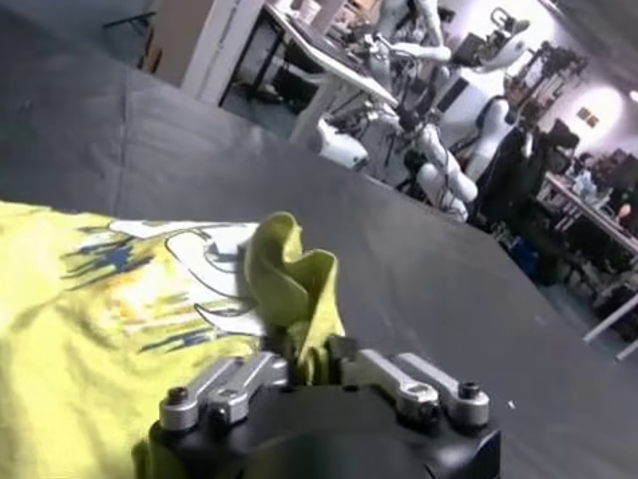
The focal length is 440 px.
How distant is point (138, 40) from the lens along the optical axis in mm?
2967

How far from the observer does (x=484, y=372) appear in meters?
0.427

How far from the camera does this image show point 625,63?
5325 millimetres

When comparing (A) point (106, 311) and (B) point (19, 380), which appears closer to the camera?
(B) point (19, 380)

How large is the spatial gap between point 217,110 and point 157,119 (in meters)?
0.121

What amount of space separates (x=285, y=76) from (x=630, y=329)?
336.1 centimetres

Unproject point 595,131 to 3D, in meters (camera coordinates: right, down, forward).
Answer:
(3.249, -1.264, 5.385)

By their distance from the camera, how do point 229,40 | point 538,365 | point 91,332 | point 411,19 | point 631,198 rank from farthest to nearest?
point 631,198, point 411,19, point 229,40, point 538,365, point 91,332

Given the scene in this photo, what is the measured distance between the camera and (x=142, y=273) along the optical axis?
10.20 inches

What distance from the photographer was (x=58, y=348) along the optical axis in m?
0.193

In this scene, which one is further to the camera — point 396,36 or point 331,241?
point 396,36

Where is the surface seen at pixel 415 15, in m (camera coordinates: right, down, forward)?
(0.572, -1.338, 2.685)

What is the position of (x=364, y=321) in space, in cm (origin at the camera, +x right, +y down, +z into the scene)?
(3.8, 6.9, 37.4)

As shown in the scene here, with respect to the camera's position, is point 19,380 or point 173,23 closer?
point 19,380

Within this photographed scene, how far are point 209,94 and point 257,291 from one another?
38.71 inches

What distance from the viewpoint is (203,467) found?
5.51 inches

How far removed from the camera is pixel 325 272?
0.926 ft

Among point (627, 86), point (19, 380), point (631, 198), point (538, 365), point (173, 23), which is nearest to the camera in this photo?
point (19, 380)

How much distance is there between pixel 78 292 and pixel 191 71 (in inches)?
39.40

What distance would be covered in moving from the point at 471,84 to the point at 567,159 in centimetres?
249.6

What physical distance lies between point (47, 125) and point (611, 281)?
4.062 metres

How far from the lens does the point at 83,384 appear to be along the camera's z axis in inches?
7.45

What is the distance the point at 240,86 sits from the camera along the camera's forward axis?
11.135ft
